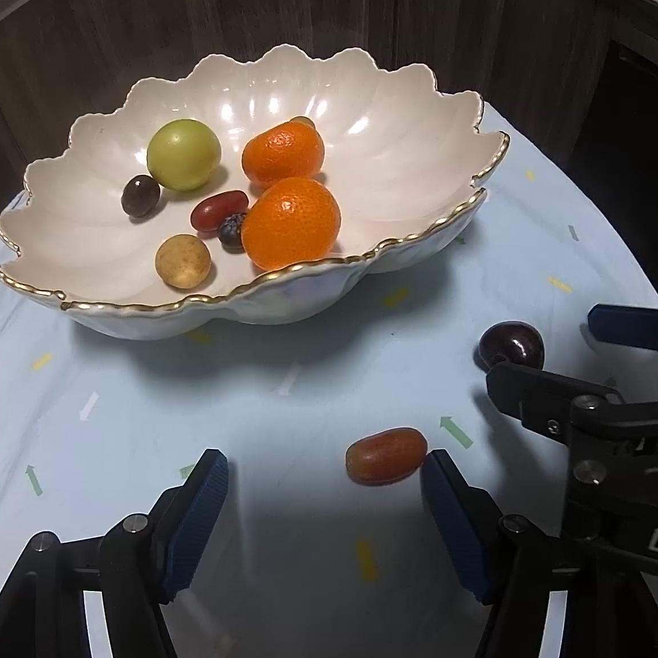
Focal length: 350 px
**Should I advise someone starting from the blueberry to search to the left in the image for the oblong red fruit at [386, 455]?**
No.

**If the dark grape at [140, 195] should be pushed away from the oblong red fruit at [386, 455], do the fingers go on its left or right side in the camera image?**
Right.

